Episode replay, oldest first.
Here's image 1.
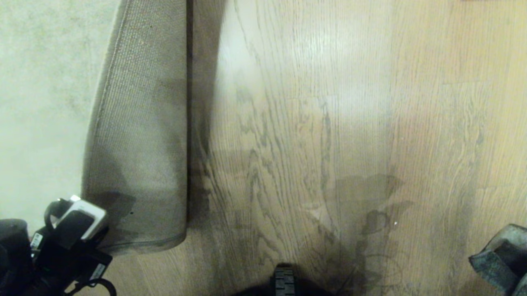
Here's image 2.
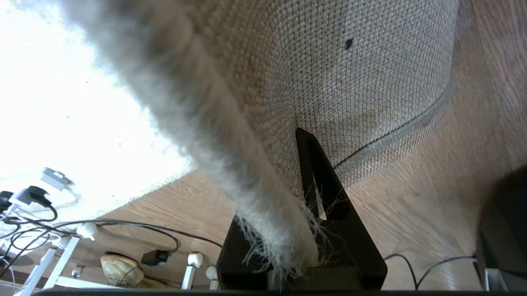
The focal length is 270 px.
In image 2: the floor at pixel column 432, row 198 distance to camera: 51.5 cm
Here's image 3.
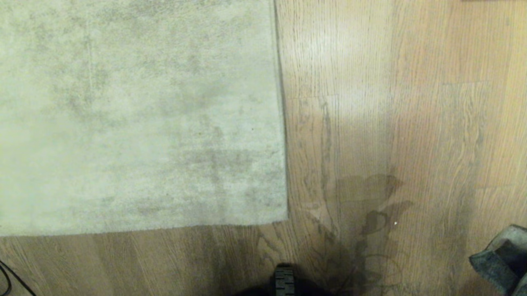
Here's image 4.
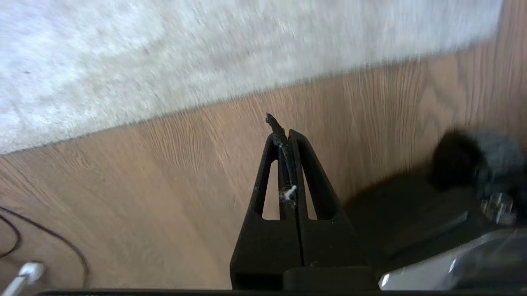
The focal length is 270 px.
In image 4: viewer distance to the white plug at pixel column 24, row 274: 67.5 cm
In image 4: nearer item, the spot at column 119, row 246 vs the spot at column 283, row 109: The spot at column 283, row 109
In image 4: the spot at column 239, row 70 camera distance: 42.5 cm
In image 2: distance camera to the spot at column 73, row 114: 39.0 cm
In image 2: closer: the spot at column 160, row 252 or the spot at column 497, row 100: The spot at column 497, row 100
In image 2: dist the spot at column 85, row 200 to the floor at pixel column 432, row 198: 75.4 cm
